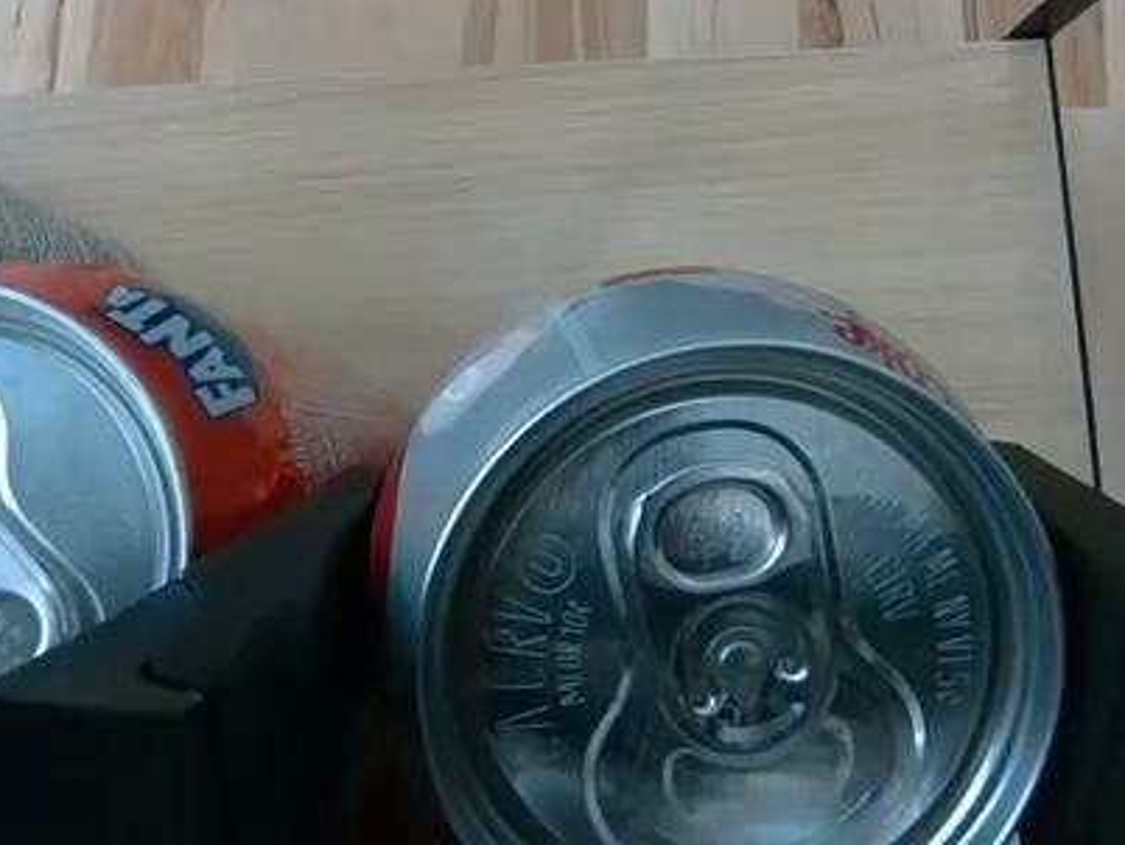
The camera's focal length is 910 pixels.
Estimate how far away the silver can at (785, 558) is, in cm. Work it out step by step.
Actual size: about 5.6 cm
Edge pixels: (384, 558), (1050, 558)
Apparent size = 1050 - 384 = 666 px
Depth = focal length * actual size / apparent size = 910 * 5.6 / 666 = 7.7 cm
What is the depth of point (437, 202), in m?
0.216
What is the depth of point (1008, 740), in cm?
7.3
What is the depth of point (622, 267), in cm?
21.3
